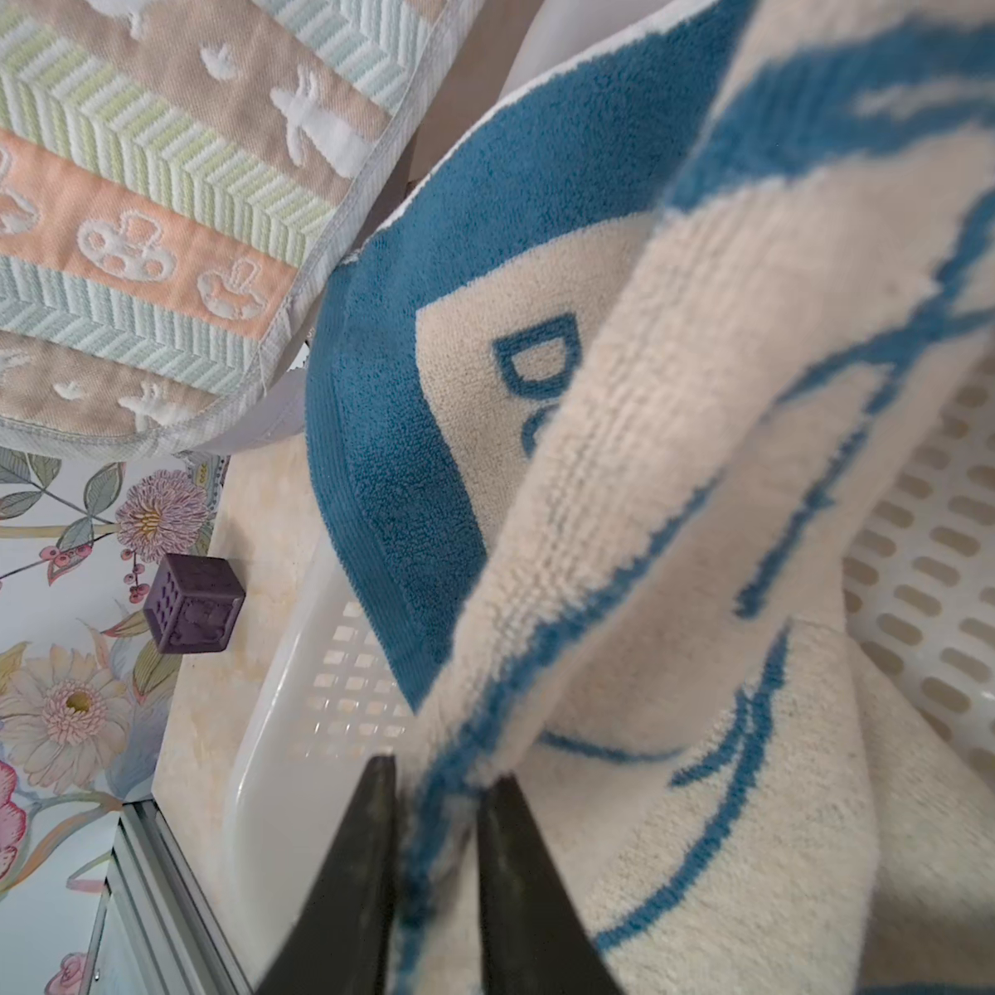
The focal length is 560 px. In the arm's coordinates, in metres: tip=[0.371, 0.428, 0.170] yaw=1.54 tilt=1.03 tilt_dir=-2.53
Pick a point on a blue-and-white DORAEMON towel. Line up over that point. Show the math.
Blue-and-white DORAEMON towel: pixel (737, 260)
Spot straight below the gripper: (735, 729)
Gap right in the image ≈ 0.062 m
Gap up in the image ≈ 0.057 m
Image right, in the arm's axes = (cos(yaw), sin(yaw)) = (cos(1.54), sin(1.54)) = (0.031, 1.000)
Image up, in the arm's axes = (-sin(yaw), cos(yaw)) = (-1.000, 0.031)
Move = gap right × image right + gap up × image up = 0.062 × (0.031, 1.000) + 0.057 × (-1.000, 0.031) = (-0.055, 0.064) m
New position = tip + move = (0.371, 0.428) + (-0.055, 0.064) = (0.316, 0.492) m
Length of the move = √((-0.055)² + 0.064²) = 0.084 m
Lined up already (within 0.02 m)? 0.084 ≥ 0.02, so no
